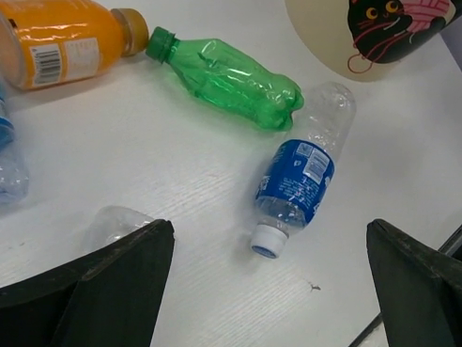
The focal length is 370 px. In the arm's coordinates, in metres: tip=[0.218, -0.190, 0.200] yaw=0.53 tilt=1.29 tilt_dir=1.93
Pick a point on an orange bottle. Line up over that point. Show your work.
Orange bottle: pixel (44, 42)
Spot straight below the gripper: (161, 273)
Error right in the picture ~ -0.113 m
Error up in the picture ~ 0.151 m
Picture right, in the arm's axes = (cos(yaw), sin(yaw)) = (cos(0.53), sin(0.53)) = (0.863, 0.506)
Picture up, in the arm's axes = (-sin(yaw), cos(yaw)) = (-0.506, 0.863)
Move = error right * picture right + error up * picture up = -0.113 * (0.863, 0.506) + 0.151 * (-0.506, 0.863) = (-0.174, 0.073) m
Goal = tip + move = (0.218, -0.190) + (-0.174, 0.073) = (0.044, -0.117) m
Length of the move = sqrt((-0.174)**2 + 0.073**2) = 0.189 m
Lined up before the move (within 0.02 m)? 0.189 >= 0.02, so no
